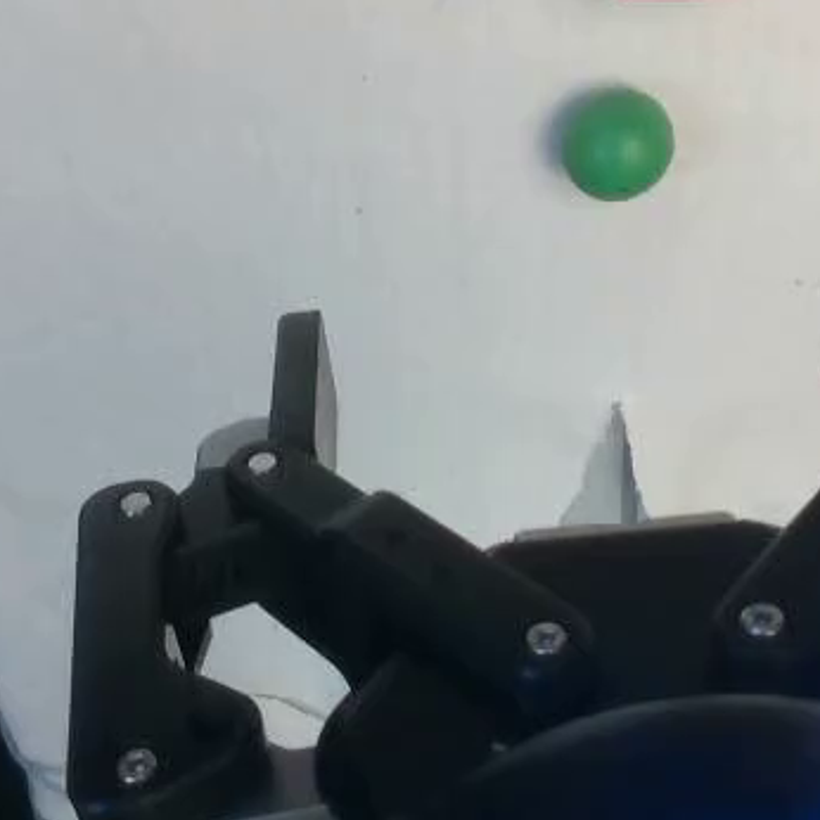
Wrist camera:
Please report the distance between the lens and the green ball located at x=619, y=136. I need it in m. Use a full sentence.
The green ball located at x=619, y=136 appears at a camera distance of 0.56 metres.
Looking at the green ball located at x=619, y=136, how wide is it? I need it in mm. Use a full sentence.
To fit around the green ball located at x=619, y=136, the fingers should spread 43 millimetres.
